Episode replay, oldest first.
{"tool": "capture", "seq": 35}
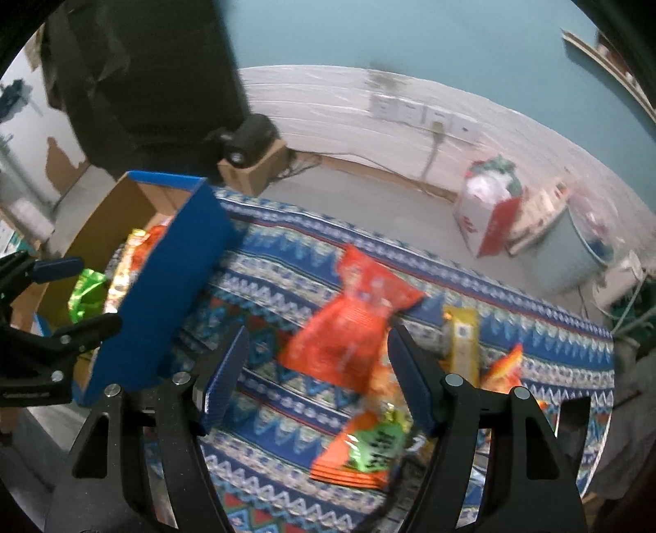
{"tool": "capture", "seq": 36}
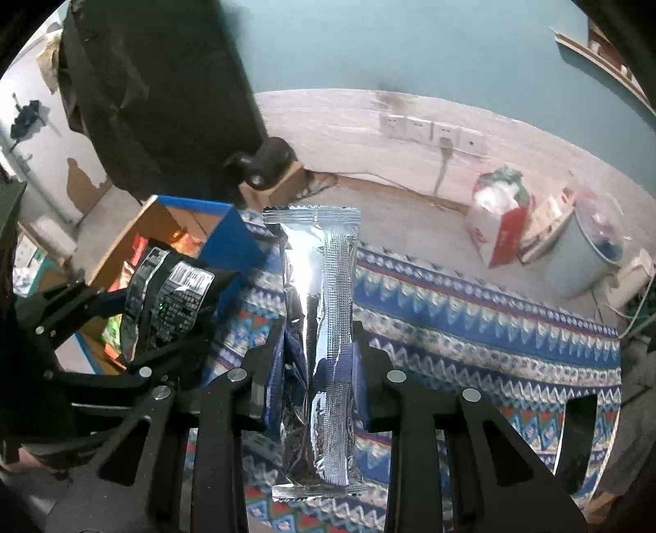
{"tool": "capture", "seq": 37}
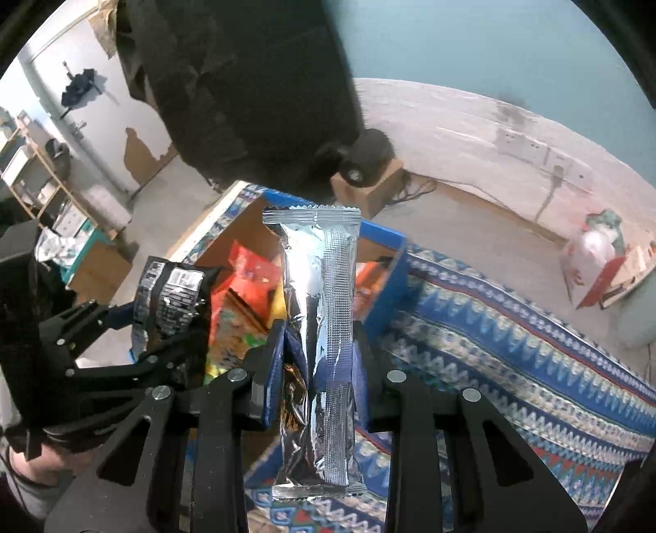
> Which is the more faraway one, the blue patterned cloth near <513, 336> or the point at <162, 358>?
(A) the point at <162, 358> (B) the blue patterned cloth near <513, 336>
B
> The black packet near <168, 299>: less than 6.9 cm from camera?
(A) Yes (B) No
B
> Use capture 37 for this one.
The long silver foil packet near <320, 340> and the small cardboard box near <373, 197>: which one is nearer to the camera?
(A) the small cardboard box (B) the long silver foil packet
B
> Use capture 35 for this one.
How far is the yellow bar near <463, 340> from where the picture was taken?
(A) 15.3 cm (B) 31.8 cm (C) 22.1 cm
C
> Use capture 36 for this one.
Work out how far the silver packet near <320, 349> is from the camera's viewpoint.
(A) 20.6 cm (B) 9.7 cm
B
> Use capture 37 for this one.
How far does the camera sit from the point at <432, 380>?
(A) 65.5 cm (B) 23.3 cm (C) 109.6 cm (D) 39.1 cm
B
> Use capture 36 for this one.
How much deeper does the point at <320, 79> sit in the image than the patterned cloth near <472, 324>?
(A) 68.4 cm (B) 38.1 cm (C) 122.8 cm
B
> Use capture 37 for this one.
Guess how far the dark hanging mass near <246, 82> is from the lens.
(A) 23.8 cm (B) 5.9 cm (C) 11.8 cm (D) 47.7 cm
D
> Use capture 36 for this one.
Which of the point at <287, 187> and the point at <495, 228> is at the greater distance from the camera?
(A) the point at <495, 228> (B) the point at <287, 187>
B
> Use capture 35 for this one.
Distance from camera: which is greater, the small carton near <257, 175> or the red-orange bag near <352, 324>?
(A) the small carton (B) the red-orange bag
A
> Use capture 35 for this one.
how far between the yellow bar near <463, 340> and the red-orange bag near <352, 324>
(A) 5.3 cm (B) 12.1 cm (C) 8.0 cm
B
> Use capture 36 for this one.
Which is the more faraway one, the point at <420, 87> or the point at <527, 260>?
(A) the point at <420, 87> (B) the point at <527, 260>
B
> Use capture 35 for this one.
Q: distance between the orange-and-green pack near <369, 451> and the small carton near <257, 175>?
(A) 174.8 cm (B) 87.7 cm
B
